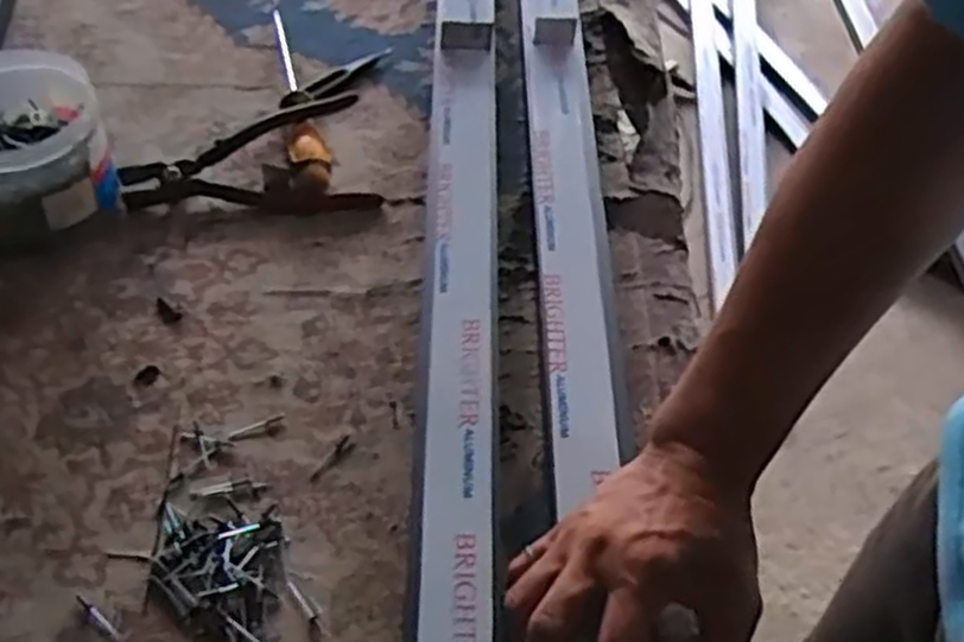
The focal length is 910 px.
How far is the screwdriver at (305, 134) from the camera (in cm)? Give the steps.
Edge pixels: (277, 7), (294, 190)
Actual size across the view ≈ 15.1 cm
Size in pixels = sqrt((294 - 277)^2 + (190 - 7)^2) = 184 px
Depth = focal length * actual size / size in pixels = 910 * 15.1 / 184 = 74.7 cm
